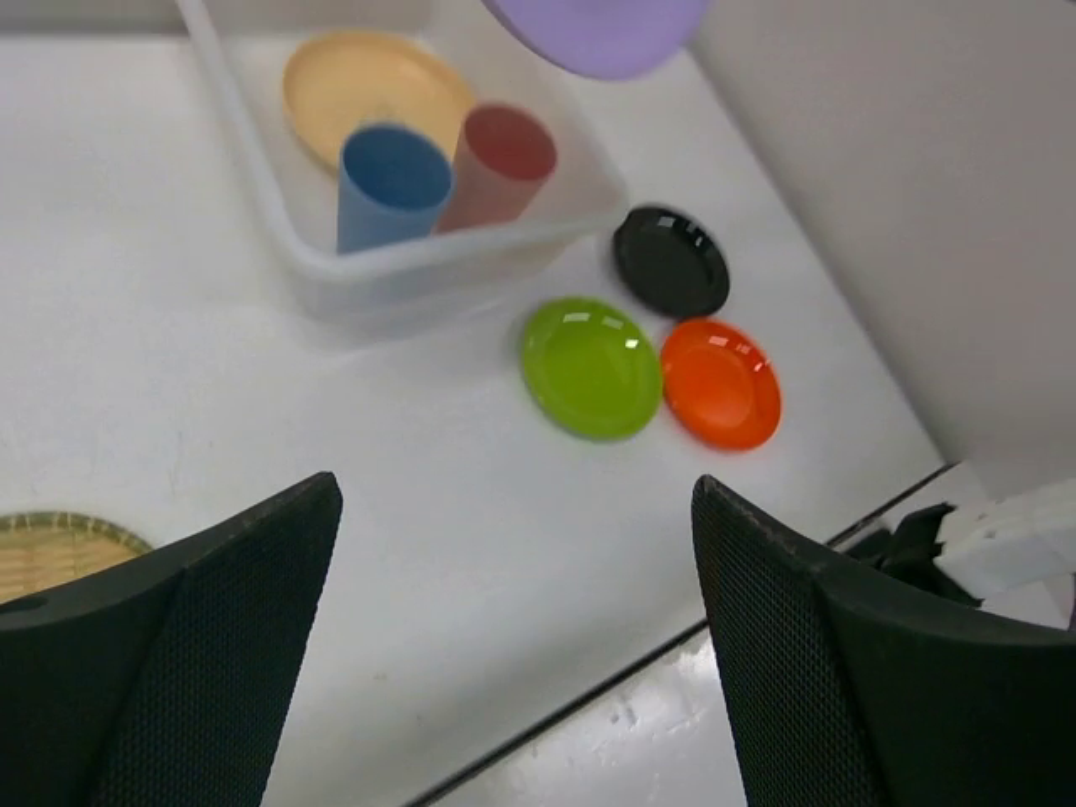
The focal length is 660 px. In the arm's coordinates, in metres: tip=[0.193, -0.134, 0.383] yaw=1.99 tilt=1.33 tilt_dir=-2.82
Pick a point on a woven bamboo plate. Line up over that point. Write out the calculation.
Woven bamboo plate: at (51, 550)
Where the gripper would land: (328, 636)
Offset right in the image ≈ -0.180 m
Offset up in the image ≈ 0.042 m
Image right, in the arm's axes = (cos(yaw), sin(yaw)) = (cos(1.99), sin(1.99)) = (-0.407, 0.913)
Image up, in the arm's axes = (-sin(yaw), cos(yaw)) = (-0.913, -0.407)
Move = offset right * image right + offset up * image up = -0.180 * (-0.407, 0.913) + 0.042 * (-0.913, -0.407) = (0.035, -0.181) m
Target = tip + move = (0.193, -0.134) + (0.035, -0.181) = (0.228, -0.315) m
Length of the move = sqrt(0.035^2 + (-0.181)^2) = 0.184 m
Lined up already (within 0.02 m)? 0.184 >= 0.02, so no
